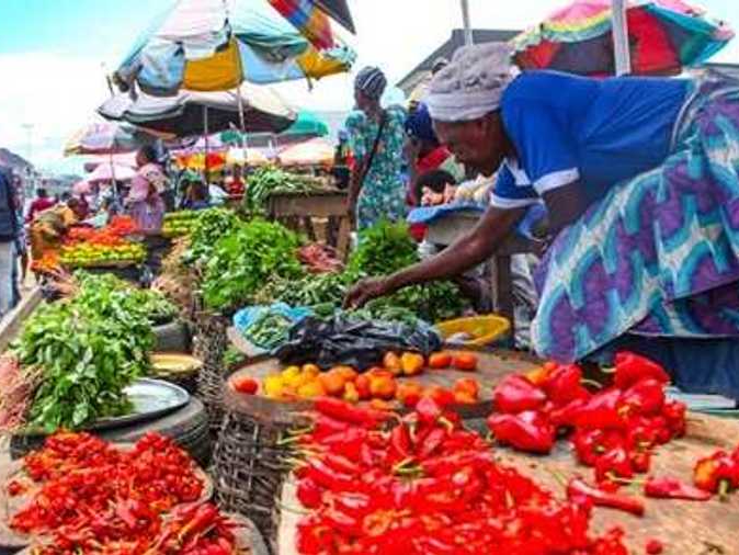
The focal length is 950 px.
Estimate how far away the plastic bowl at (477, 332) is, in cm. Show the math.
Opposite edges: (438, 331), (510, 323)
Real size ~ 32.4 cm
Size in pixels = sqrt((510 - 438)**2 + (331 - 323)**2) = 72 px
Distance = focal length * real size / size in pixels = 950 * 32.4 / 72 = 427.5 cm
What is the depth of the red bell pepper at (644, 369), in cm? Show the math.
Opposite edges: (612, 375), (668, 375)
Real size ~ 13.6 cm
Size in pixels = 668 - 612 = 56 px
Distance = focal length * real size / size in pixels = 950 * 13.6 / 56 = 230.7 cm
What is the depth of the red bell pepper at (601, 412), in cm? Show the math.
Opposite edges: (570, 417), (626, 417)
Real size ~ 12.5 cm
Size in pixels = 626 - 570 = 56 px
Distance = focal length * real size / size in pixels = 950 * 12.5 / 56 = 212.1 cm
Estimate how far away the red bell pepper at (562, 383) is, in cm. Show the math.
Opposite edges: (526, 378), (582, 378)
Real size ~ 13.4 cm
Size in pixels = 582 - 526 = 56 px
Distance = focal length * real size / size in pixels = 950 * 13.4 / 56 = 227.3 cm
